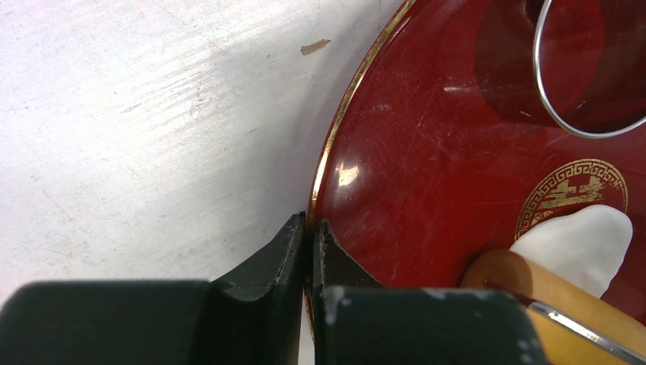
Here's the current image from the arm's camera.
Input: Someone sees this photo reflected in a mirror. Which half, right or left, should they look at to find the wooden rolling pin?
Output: left
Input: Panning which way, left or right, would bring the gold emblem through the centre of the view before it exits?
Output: right
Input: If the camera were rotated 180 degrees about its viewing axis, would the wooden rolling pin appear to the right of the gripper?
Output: no
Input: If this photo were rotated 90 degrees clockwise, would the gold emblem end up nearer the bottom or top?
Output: bottom
